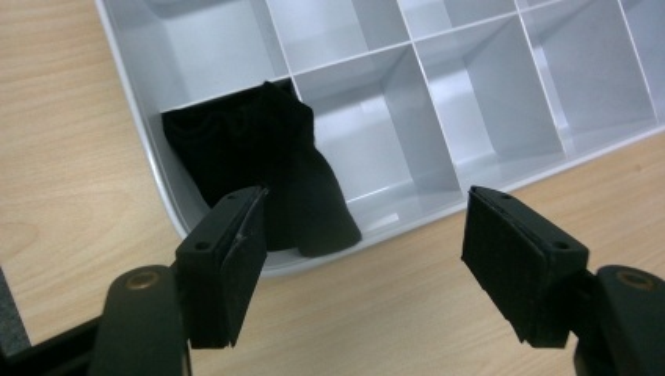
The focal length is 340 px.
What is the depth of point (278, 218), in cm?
14.5
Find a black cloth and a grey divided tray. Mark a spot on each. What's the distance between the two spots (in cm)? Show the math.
Black cloth: pixel (259, 168), depth ≈ 14.8 cm
Grey divided tray: pixel (377, 54), depth ≈ 16.2 cm
Offset across the image ≈ 7.7 cm
Depth offset = 16.2 - 14.8 = 1.4 cm
Straight-line distance = √(offset across the image² + depth offset²) = √(7.7² + 1.4²) = 7.8 cm
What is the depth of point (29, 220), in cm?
18.2
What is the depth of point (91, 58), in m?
0.189
